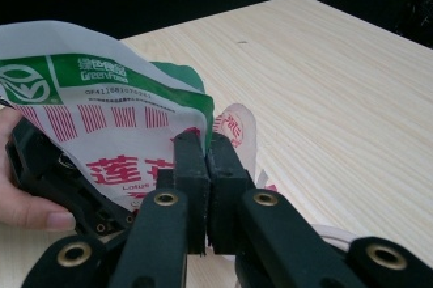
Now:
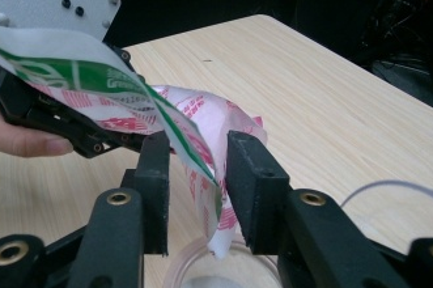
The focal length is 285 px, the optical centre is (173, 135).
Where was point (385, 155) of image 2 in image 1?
out of view
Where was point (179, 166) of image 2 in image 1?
hidden
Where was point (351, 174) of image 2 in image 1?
[429, 162]
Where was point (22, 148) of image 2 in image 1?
moved
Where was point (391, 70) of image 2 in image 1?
hidden
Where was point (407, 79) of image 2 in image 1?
out of view
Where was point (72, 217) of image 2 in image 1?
hidden
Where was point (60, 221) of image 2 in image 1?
hidden
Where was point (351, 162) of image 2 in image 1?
[426, 148]
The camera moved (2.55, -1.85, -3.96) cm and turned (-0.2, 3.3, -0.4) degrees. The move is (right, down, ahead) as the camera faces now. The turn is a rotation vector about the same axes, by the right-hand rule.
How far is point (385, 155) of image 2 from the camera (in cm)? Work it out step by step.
In image 1: out of view, so can't triangulate
Depth by eye: about 34.5 cm
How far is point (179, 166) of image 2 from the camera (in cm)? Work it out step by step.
In image 1: hidden, so can't triangulate
Depth by eye: about 33.2 cm
